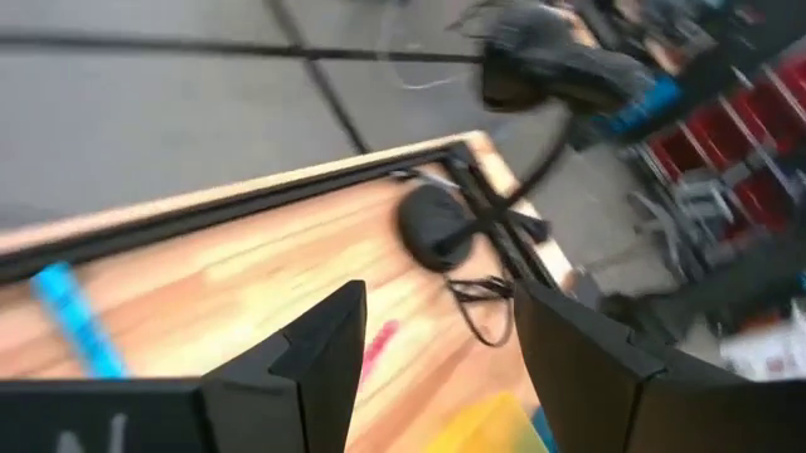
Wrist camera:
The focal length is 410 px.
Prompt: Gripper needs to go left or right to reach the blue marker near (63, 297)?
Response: Left

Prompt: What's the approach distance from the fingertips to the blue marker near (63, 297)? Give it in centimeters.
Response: Roughly 16 cm

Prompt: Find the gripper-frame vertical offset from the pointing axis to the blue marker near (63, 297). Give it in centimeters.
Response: Down: 9 cm

